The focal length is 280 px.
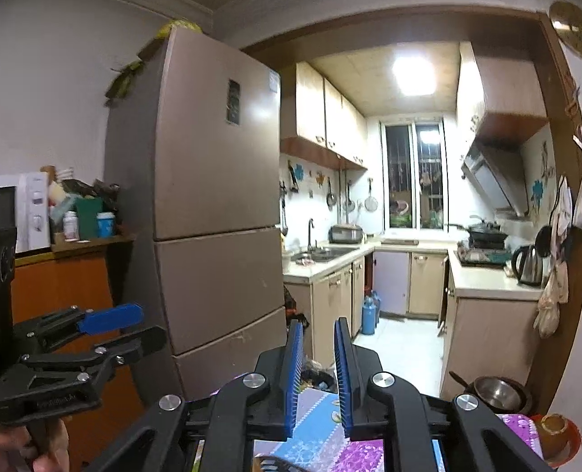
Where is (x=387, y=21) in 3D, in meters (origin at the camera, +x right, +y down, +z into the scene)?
(0.411, -1.010, 0.940)

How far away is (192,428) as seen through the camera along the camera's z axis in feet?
0.199

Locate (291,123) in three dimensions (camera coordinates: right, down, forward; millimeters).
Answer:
(-11, -747, 1735)

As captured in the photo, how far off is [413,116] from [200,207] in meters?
2.963

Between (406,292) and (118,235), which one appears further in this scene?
(406,292)

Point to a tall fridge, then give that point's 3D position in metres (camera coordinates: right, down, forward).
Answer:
(214, 227), at (-0.244, -0.030, 0.861)

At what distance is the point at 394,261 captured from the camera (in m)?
2.655

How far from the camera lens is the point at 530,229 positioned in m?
1.261

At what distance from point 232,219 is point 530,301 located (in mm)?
1377

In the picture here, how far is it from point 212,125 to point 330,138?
1498 mm

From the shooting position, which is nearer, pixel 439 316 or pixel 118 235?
pixel 118 235

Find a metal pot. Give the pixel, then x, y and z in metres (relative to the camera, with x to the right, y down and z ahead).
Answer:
(498, 393), at (1.017, 0.773, 0.919)

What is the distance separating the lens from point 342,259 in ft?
6.750

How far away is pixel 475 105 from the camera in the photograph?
3.940 ft

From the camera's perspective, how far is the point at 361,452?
1.260ft

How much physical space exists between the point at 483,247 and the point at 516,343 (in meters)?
0.758

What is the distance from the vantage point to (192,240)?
793mm

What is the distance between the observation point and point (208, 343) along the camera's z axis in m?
0.829

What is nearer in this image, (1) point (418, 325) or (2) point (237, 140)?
(2) point (237, 140)

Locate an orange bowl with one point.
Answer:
[556,433]
